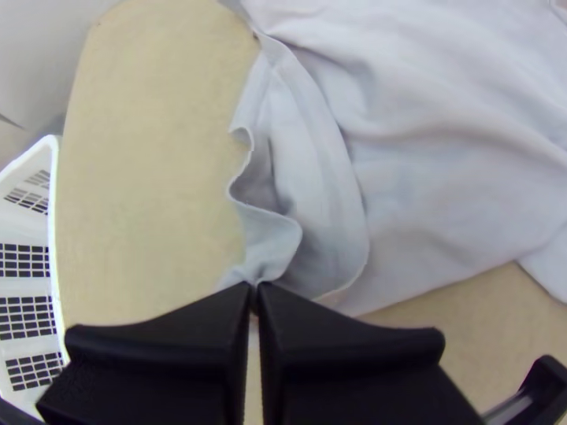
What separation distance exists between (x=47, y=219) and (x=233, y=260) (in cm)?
59.2

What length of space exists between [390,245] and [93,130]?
300 millimetres

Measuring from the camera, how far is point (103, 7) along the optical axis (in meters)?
0.28

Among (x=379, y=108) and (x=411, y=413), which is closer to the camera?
(x=411, y=413)

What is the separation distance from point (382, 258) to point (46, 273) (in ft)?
2.38

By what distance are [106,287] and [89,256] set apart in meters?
0.04

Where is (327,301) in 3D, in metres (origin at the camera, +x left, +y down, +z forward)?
(-0.026, 0.051, 0.150)

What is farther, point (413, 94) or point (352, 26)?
point (352, 26)

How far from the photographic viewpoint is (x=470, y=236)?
13.6 cm

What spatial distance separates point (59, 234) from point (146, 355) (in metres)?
0.29

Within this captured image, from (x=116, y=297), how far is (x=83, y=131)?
0.632 feet

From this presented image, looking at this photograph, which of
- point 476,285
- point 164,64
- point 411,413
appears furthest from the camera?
point 164,64

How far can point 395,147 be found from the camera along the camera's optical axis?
0.509ft

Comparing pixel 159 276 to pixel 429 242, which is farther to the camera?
pixel 159 276

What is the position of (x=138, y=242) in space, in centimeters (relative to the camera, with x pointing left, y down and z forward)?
(11.6, 2.4, 19.7)

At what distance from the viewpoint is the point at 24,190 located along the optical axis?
0.34m

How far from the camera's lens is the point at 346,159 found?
15.5cm

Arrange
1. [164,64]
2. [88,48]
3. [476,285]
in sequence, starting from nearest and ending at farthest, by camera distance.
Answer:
[476,285] → [164,64] → [88,48]

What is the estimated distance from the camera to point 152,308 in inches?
7.31

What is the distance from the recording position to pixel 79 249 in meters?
0.21

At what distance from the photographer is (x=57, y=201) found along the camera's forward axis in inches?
9.15

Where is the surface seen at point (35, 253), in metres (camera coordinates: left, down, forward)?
(0.596, 0.097, 0.446)

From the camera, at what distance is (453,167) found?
0.14 m
